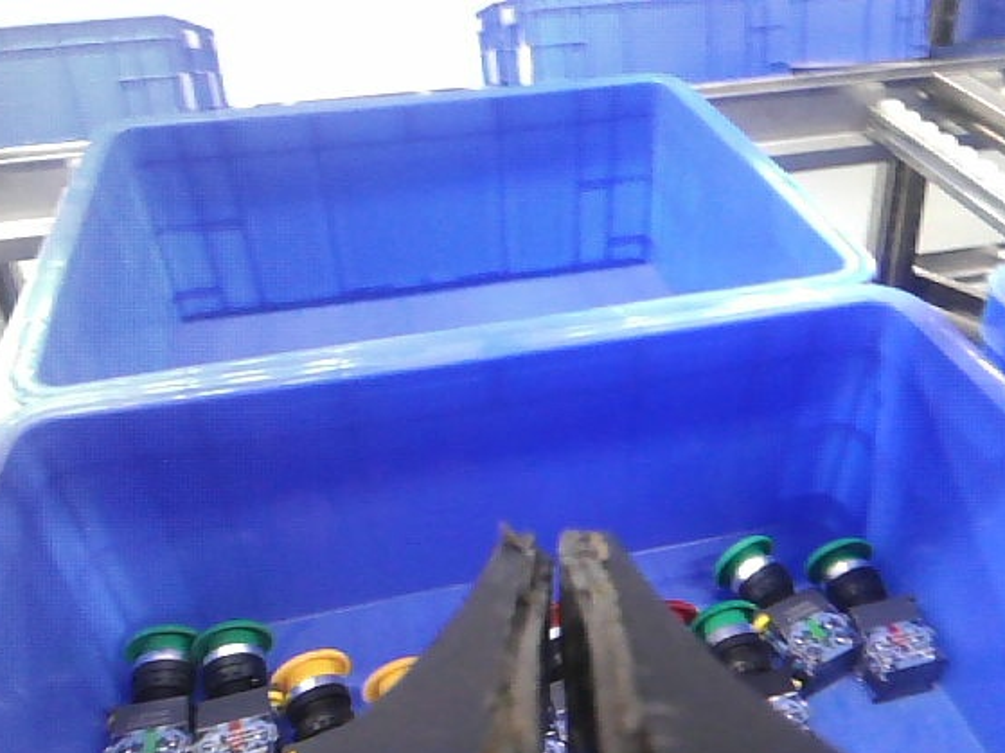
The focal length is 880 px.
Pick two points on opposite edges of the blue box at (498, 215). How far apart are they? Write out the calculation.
True size ≈ 43.1 cm
Edges: (40, 272), (792, 179)
Size in the image = √((792 − 40)² + (272 − 179)²) = 758 px
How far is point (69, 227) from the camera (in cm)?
50.8
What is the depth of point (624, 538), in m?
0.51
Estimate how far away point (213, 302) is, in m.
0.71
